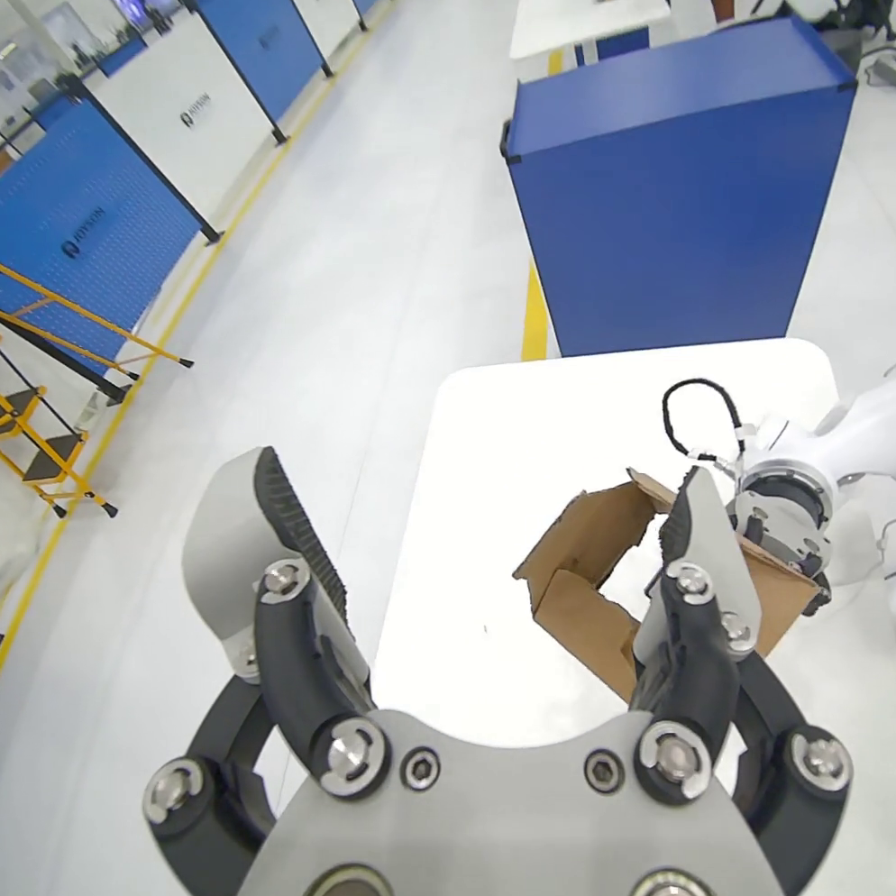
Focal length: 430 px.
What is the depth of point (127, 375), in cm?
241.7
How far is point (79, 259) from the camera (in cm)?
223.0
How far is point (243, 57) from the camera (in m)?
3.20
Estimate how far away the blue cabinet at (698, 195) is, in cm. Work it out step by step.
Real span ≈ 61.7 cm
Endpoints: (528, 239), (838, 160)
Span in the image = √((838 − 528)² + (239 − 160)²) = 320 px
Depth = focal length × real span ÷ span in the image = 430 × 61.7 ÷ 320 = 82.9 cm
